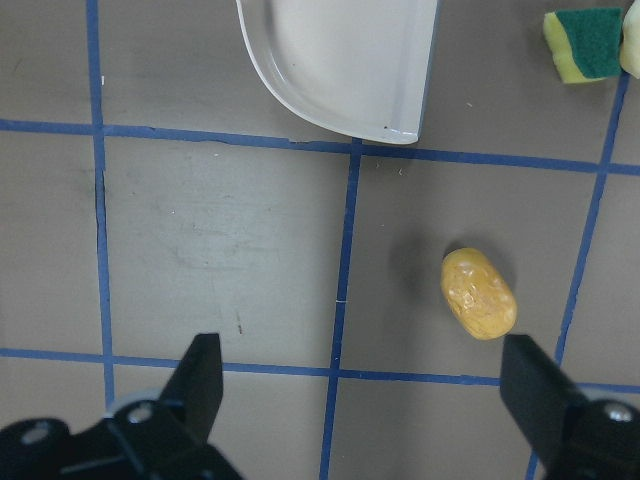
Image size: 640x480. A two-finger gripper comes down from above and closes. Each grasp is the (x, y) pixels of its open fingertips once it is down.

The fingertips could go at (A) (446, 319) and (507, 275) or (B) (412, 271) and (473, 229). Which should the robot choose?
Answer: A

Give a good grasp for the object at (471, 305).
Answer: [[439, 312], [506, 269]]

